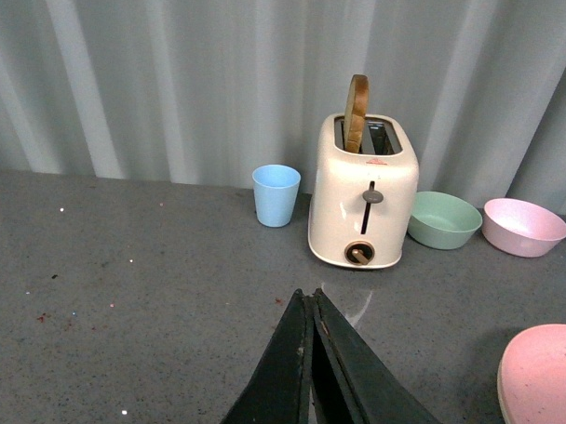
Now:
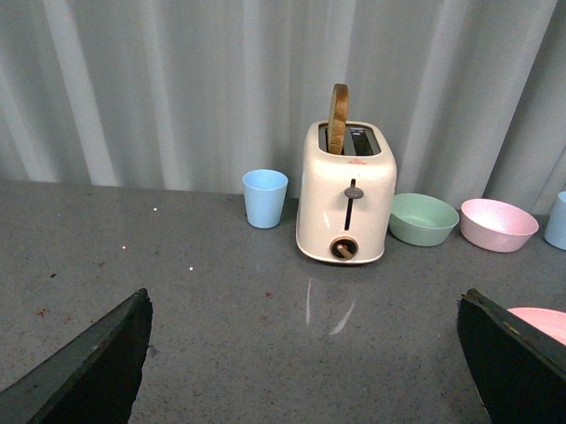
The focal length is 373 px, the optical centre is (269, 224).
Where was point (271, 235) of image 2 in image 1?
[282, 235]
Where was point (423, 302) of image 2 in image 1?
[442, 312]
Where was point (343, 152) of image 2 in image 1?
[360, 149]
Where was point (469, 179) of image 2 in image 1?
[493, 177]
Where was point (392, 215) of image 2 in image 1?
[411, 217]
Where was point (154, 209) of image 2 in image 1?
[160, 204]
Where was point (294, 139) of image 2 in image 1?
[307, 131]
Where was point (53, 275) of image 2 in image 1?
[54, 276]
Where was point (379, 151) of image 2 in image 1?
[400, 149]
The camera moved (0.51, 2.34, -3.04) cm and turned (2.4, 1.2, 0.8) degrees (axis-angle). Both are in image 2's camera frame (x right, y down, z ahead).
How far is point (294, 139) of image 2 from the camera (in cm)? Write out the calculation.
In image 1: (307, 131)
Lens distortion: small
Corrected for the turn = (307, 131) rotated by (-2.4, -1.2, -0.8) degrees = (298, 147)
Disparity in y = 147 - 139 = 8 px, too small to triangulate
Estimated depth ≈ 70.8 cm
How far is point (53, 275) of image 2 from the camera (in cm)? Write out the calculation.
In image 1: (54, 276)
Lens distortion: small
Corrected for the turn = (54, 276) rotated by (-2.4, -1.2, -0.8) degrees = (43, 296)
Disparity in y = 296 - 275 = 21 px
Pixels from centre = 296 - 224 = 72 px
Depth = (focal length * move down - pixels from centre * move ahead) / disparity = (373 * 2.34 - 72 * (-3.04)) / 21 = (872.82 - (-218.88)) / 21 = 1091.7 / 21 = 52.0 cm
